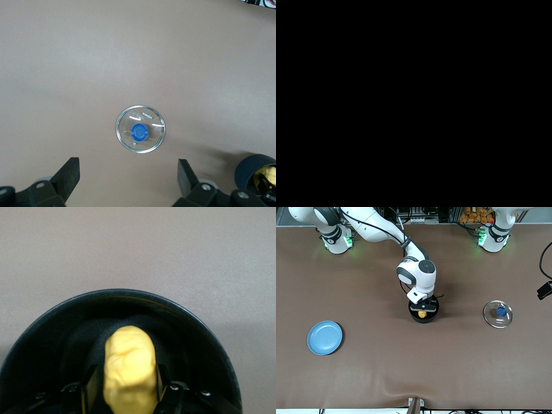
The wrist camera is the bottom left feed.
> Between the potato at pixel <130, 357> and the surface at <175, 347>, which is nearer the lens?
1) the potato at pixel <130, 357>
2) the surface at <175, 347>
1)
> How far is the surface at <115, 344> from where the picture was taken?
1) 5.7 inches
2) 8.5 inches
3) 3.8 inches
1)
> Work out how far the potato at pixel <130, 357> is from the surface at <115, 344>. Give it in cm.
1.8 centimetres.
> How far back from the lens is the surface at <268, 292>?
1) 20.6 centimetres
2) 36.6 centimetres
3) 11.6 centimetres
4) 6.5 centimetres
1)
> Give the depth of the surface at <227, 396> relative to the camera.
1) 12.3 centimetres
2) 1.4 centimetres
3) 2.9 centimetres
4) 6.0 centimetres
1)
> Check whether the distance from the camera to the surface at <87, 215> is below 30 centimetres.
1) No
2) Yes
2)
